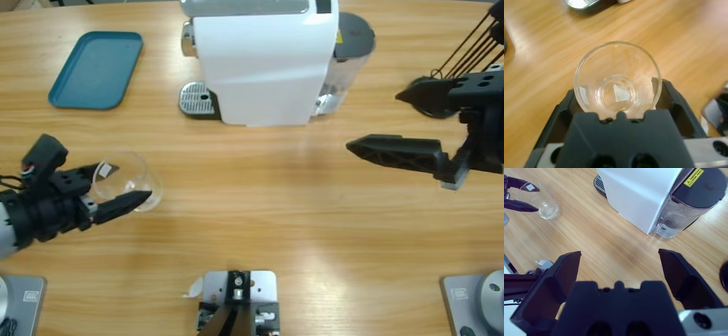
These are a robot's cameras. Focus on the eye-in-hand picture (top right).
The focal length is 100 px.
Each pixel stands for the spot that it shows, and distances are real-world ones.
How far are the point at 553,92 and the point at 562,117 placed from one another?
133 millimetres

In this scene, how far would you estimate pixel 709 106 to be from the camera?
0.637ft

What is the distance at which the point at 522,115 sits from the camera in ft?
0.58

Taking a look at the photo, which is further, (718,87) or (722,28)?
(722,28)

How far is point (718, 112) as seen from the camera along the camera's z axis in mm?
190

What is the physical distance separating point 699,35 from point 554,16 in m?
0.32

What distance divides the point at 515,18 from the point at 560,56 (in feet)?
0.43

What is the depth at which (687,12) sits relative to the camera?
23.8cm

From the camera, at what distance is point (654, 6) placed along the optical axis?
0.764 ft

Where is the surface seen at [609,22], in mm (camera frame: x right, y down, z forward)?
(-19, -142, 218)

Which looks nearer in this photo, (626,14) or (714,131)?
(714,131)

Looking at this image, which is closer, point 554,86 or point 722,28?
point 554,86

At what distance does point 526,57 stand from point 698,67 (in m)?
0.34

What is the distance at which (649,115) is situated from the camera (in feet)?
0.17

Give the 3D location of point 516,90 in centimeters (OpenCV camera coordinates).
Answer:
(-18.2, 0.0, 18.3)

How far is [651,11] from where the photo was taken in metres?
0.23

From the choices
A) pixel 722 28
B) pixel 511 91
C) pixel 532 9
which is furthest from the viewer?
pixel 722 28

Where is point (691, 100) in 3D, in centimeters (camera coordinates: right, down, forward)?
(14.4, 2.0, 20.5)

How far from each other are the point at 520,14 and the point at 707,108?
42.0cm

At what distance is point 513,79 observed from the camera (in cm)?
18.5

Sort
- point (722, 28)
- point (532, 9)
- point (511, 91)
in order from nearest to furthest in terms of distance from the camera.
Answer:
point (511, 91), point (532, 9), point (722, 28)

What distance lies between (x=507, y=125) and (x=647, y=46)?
29.7 centimetres

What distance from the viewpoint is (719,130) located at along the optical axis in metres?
0.18
